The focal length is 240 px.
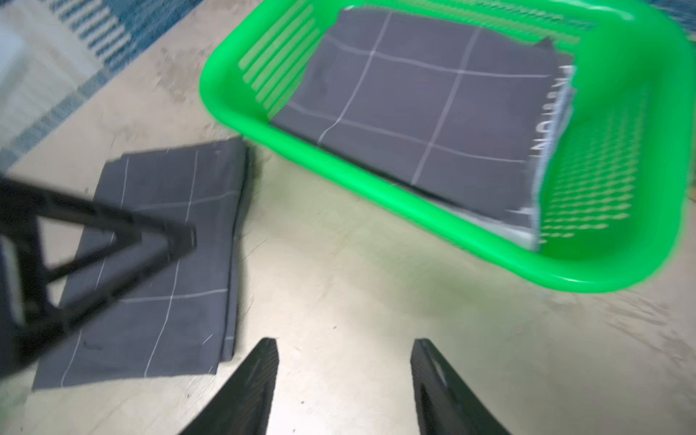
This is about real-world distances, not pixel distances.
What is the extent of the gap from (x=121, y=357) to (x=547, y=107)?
0.457 meters

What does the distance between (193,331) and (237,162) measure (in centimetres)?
17.8

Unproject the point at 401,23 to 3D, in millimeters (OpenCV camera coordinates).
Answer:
(66, -202, 276)

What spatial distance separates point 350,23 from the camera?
0.948 ft

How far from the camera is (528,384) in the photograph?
0.651 ft

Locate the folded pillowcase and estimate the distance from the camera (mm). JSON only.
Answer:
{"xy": [170, 262], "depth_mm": 137}

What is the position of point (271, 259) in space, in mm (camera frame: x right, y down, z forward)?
(-78, 44, 263)

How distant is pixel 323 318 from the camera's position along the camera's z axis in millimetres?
234

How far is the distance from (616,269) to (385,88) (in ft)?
0.745

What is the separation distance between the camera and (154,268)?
12.7 cm

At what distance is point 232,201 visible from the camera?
27.9 centimetres

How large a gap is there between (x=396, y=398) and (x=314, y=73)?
0.309 meters

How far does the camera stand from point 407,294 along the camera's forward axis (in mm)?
234

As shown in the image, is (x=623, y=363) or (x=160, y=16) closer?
(x=623, y=363)

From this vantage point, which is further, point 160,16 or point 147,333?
point 160,16

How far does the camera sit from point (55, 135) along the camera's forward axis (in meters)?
0.371

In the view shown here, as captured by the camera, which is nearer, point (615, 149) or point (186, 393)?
point (615, 149)

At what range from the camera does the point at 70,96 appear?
0.422m
